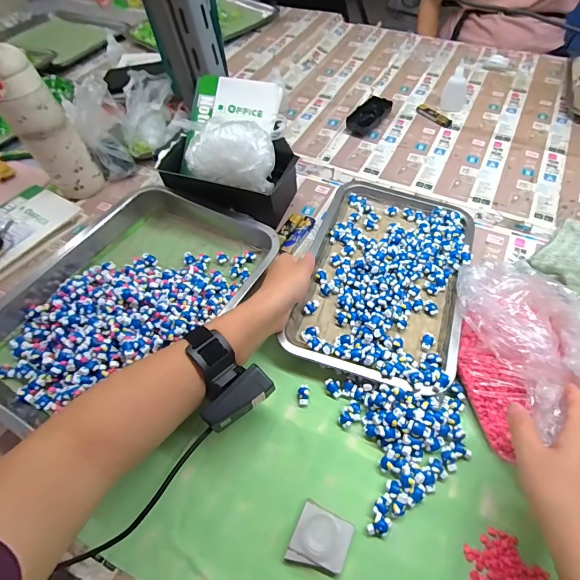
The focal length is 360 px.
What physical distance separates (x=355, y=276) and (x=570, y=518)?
0.323m

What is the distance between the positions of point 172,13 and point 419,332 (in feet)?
1.855

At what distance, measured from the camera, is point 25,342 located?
489 mm

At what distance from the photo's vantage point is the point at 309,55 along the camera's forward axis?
2.971 feet

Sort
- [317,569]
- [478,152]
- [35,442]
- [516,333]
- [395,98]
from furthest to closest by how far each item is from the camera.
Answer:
1. [395,98]
2. [478,152]
3. [516,333]
4. [317,569]
5. [35,442]

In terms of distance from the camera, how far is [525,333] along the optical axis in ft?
1.160

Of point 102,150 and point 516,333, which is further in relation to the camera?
point 102,150

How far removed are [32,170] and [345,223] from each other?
613mm

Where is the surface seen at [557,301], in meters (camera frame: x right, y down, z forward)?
(0.317, 0.014, 0.393)

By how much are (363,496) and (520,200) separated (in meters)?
0.511

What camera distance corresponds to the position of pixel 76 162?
0.623 meters

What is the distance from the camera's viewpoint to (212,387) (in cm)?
35.3

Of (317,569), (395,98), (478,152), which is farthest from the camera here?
(395,98)

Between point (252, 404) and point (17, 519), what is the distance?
17.8 centimetres

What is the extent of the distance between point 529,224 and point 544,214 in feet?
0.120

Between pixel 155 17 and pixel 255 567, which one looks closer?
pixel 255 567

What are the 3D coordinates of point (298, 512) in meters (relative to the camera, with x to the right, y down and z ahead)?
(0.010, 0.210, 0.338)

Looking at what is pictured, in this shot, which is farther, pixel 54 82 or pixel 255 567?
pixel 54 82

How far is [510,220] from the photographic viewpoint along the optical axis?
533 mm

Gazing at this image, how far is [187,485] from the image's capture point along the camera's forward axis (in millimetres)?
374

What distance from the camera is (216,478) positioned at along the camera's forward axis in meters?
0.374

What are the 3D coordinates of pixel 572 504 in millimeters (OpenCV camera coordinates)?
(199, 151, 230)

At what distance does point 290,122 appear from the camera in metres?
0.765
